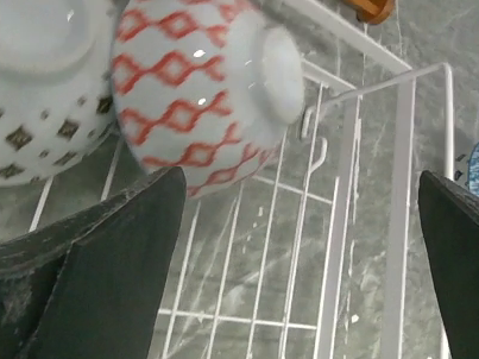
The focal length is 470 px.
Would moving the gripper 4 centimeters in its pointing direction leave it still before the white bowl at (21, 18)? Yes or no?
Yes
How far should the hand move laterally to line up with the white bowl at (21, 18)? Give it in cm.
left by 10.6
